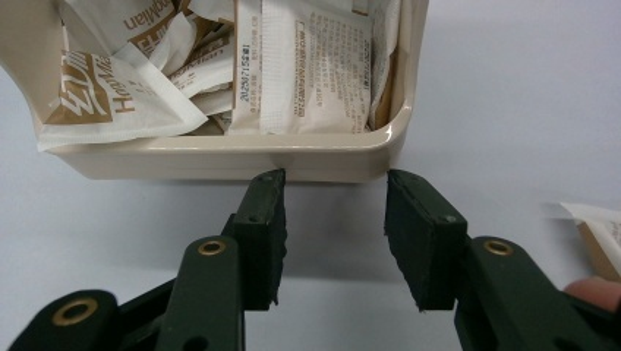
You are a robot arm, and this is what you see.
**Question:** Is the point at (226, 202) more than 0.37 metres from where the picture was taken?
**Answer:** no

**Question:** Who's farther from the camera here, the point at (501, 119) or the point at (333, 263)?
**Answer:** point at (501, 119)

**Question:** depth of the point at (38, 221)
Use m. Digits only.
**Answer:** 0.17

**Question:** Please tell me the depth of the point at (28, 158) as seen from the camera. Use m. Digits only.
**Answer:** 0.21

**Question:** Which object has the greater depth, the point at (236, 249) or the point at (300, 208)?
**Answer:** point at (300, 208)

